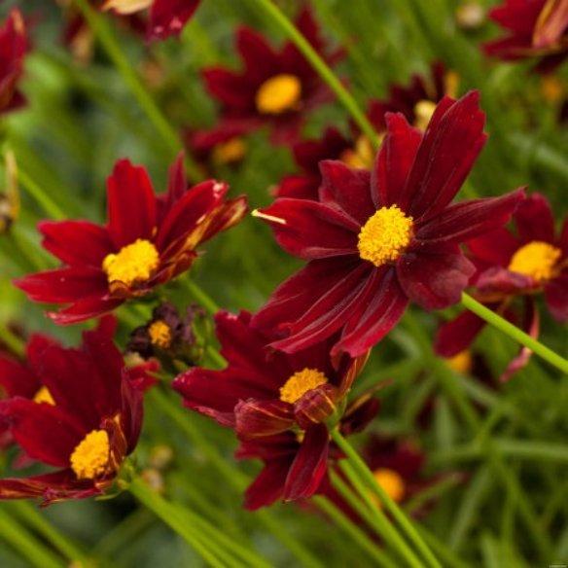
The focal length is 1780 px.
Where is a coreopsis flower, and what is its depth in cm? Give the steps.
Position in the image: (383, 234)
Edges: (276, 347), (482, 114)
Size in pixels = √((482 - 276)² + (347 - 114)²) = 311 px
Physical size ≈ 4.6 cm
Distance = focal length × physical size / size in pixels = 1780 × 4.6 / 311 = 26.3 cm
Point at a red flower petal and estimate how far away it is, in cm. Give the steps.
Position in the image: (130, 204)
Edges: (127, 159), (131, 242)
Size in pixels = √((131 - 127)² + (242 - 159)²) = 83 px
Physical size ≈ 1.4 cm
Distance = focal length × physical size / size in pixels = 1780 × 1.4 / 83 = 30.0 cm
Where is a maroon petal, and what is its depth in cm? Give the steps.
Position in the image: (311, 229)
Edges: (260, 213), (356, 242)
Size in pixels = √((356 - 260)² + (242 - 213)²) = 100 px
Physical size ≈ 1.5 cm
Distance = focal length × physical size / size in pixels = 1780 × 1.5 / 100 = 26.7 cm
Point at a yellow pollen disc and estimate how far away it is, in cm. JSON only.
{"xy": [385, 235], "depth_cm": 26.1}
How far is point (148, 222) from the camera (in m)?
0.30
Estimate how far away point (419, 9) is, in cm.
39.6
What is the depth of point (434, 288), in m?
0.25
